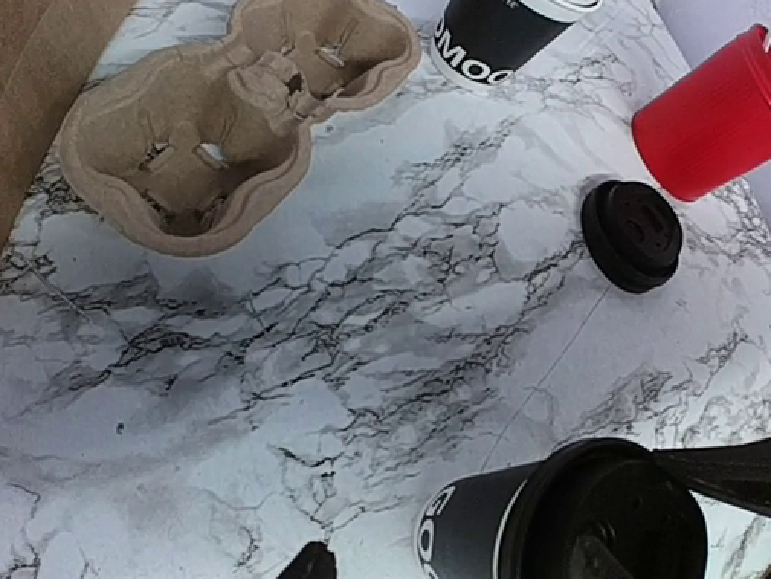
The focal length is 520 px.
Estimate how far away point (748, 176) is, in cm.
60.2
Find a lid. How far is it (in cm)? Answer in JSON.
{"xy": [632, 231], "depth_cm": 35.4}
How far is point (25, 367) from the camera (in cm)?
17.5
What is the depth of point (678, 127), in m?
0.404
